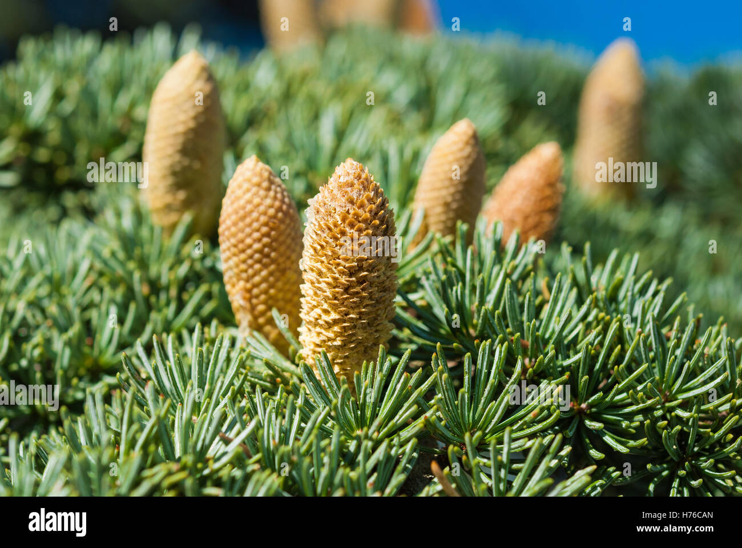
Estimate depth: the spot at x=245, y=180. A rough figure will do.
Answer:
~203 millimetres
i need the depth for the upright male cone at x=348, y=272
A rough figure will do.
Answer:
~182 millimetres
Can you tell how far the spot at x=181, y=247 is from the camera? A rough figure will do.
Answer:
~246 millimetres
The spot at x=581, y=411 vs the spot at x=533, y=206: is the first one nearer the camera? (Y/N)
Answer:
Y
